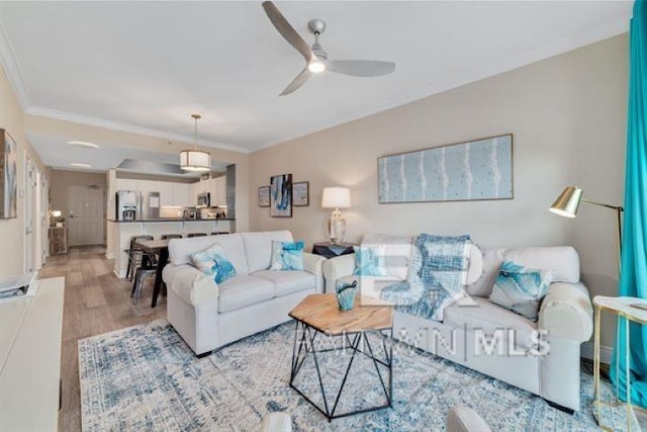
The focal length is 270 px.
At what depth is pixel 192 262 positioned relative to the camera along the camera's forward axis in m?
2.84

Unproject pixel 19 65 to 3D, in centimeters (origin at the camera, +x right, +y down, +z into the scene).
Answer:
(-294, -146, 266)

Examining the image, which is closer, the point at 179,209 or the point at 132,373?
the point at 132,373

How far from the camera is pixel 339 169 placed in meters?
4.23

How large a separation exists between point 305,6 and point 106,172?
9726 mm

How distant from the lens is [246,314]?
260 centimetres

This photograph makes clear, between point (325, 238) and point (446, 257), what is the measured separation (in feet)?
7.22

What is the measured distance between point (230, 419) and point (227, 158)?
507cm

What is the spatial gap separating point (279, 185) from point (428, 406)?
426 cm

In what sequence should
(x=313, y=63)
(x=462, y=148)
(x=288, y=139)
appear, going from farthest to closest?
1. (x=288, y=139)
2. (x=462, y=148)
3. (x=313, y=63)

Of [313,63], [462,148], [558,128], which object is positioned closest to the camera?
[313,63]

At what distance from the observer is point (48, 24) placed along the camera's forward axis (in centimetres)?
211

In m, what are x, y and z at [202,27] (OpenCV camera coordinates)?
(-0.94, -1.47, 2.14)

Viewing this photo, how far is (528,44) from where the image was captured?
2.38 meters

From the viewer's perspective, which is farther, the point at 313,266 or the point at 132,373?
the point at 313,266

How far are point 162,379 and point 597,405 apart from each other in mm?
2851

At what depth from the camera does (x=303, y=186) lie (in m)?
4.81

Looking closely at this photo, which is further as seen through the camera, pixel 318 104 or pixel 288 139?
pixel 288 139

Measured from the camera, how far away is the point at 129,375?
2.06 m

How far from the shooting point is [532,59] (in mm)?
2477

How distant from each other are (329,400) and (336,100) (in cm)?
323

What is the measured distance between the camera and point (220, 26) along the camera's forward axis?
2131mm

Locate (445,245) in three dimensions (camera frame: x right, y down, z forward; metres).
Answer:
(1.18, 0.28, 2.65)
